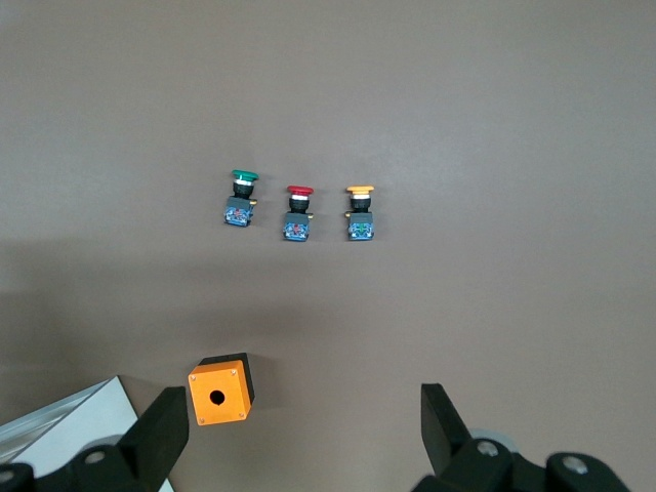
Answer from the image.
State the lateral offset of the yellow button at [360, 211] with respect to the gripper tips.
Right by 5.8 cm.
how far ahead of the gripper tips is the yellow button at [360, 211] along its axis
41.6 cm.
Along the gripper's pointing direction, how far is the fingertip plane from the orange box at [218, 390]?
38.0 cm.
With respect to the gripper, is the orange box at [218, 390] located on the left or on the right?
Left.
